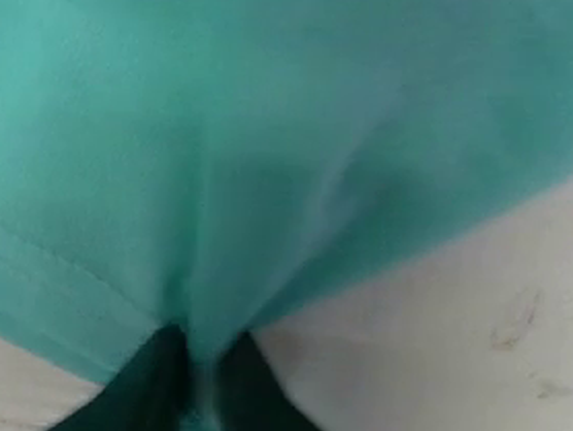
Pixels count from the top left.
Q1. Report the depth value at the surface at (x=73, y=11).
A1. Roughly 4.5 in.

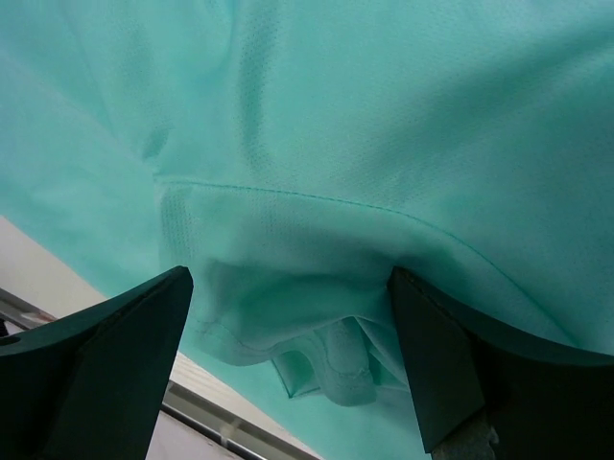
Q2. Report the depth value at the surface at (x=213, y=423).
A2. Roughly 10.1 in.

